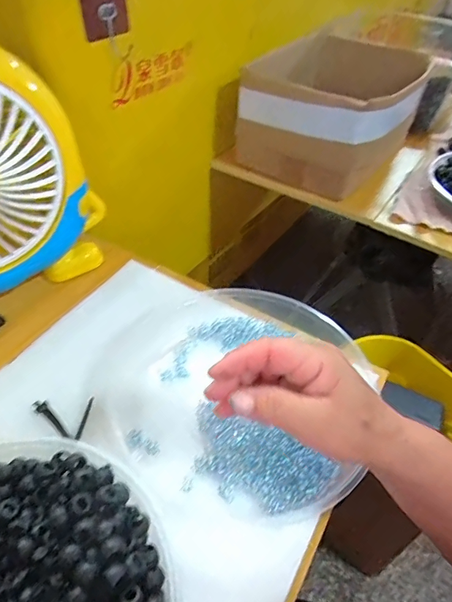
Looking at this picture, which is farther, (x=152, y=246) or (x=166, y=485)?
(x=152, y=246)

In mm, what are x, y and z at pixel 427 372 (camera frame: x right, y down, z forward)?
(312, 112, 669)

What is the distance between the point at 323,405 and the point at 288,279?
0.937 m

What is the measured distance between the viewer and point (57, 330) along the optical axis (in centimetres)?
47.4

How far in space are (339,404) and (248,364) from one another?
57 millimetres

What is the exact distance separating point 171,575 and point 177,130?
72.1 centimetres

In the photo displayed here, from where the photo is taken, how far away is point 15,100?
40.6 cm

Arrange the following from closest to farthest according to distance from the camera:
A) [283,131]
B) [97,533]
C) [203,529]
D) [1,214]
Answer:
[97,533] → [203,529] → [1,214] → [283,131]

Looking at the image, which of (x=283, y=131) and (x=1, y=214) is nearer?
(x=1, y=214)

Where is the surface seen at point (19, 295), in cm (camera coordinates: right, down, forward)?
(-26.4, -0.7, 55.0)

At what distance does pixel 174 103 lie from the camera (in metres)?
0.774

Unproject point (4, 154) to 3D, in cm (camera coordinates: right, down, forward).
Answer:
(-21.7, -14.4, 42.3)

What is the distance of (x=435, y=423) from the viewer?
656 millimetres

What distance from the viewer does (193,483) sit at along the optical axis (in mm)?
343

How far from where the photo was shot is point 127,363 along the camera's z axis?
1.435 ft

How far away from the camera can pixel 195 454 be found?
36.2cm

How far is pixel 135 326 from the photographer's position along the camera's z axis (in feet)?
1.546

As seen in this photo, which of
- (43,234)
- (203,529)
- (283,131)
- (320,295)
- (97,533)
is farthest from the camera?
(320,295)

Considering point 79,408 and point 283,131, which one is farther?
point 283,131

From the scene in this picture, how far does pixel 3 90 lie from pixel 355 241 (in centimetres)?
80.2

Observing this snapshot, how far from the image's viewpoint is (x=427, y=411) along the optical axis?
2.170 ft

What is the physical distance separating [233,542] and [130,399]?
5.97 inches

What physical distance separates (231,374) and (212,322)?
212mm
